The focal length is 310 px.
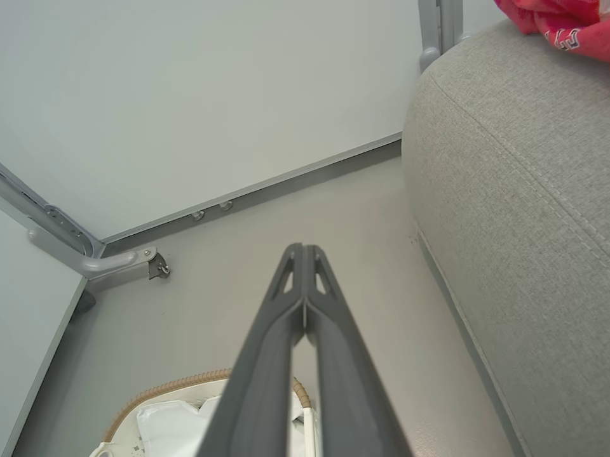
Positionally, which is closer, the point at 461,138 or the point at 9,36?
the point at 461,138

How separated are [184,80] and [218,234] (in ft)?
1.342

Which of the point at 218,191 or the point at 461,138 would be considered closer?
the point at 461,138

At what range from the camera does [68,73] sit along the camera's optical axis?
62.7 cm

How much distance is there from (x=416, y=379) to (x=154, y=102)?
2.439 ft

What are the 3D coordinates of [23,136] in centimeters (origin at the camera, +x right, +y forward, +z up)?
(-65.8, 70.5, 21.9)

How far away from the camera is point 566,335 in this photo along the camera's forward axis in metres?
0.192

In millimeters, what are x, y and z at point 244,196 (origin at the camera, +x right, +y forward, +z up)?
(-189, 991, 102)

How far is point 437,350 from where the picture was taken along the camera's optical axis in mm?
489

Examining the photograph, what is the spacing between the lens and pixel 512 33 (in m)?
0.332

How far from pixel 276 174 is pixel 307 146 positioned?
11.4cm

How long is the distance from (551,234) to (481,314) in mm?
122

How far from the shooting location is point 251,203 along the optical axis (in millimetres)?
957

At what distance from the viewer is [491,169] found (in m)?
0.268

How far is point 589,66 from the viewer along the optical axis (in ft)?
0.803

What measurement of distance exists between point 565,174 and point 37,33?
836mm

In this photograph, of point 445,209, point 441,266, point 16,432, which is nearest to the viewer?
point 445,209

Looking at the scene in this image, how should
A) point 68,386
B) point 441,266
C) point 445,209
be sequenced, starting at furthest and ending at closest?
point 68,386 > point 441,266 > point 445,209

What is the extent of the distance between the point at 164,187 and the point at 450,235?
0.742 m

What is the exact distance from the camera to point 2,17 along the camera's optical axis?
0.543m

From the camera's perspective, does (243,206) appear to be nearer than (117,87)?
No

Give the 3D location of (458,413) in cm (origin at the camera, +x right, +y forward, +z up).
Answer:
(21.6, 42.2, -25.9)

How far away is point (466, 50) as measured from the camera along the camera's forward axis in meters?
0.364
